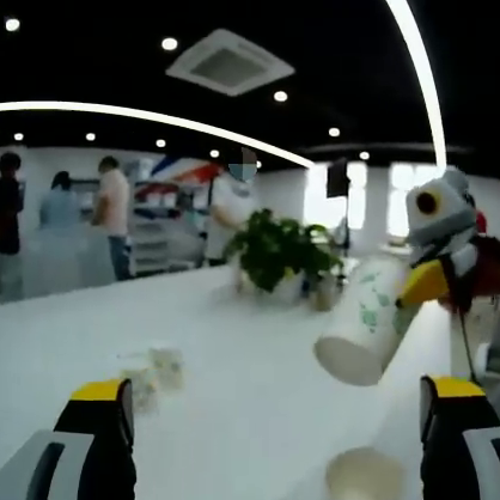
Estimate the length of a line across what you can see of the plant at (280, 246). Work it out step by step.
Real span ≈ 31.8 cm
Opposite edges: (250, 216), (315, 281)
Span in the image = √((315 - 250)² + (281 - 216)²) = 92 px
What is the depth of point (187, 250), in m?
2.555
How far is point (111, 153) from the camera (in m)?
3.967
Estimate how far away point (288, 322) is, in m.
0.734
